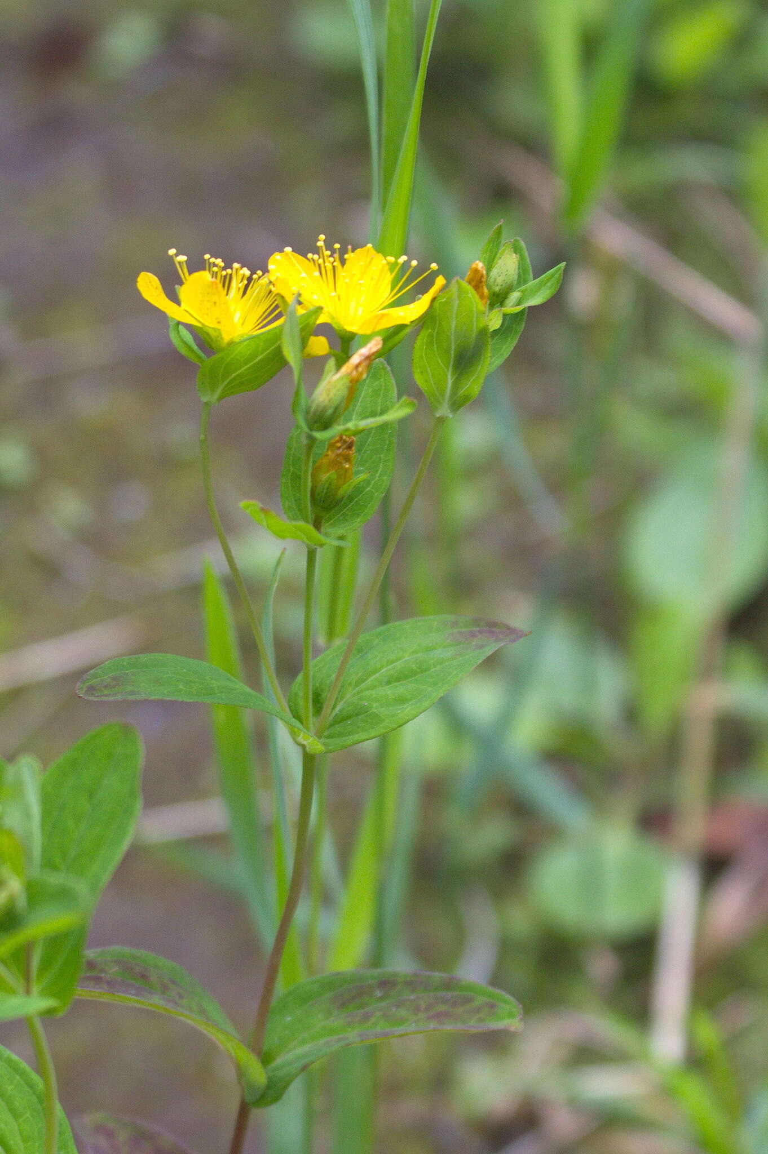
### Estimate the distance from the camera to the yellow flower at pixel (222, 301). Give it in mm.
194 millimetres

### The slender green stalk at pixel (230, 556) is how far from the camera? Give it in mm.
189 millimetres

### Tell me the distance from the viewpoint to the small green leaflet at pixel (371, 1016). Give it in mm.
197 millimetres

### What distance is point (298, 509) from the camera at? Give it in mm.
196 millimetres

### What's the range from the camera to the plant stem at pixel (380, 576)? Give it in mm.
194 millimetres

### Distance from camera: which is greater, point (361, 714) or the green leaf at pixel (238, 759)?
the green leaf at pixel (238, 759)

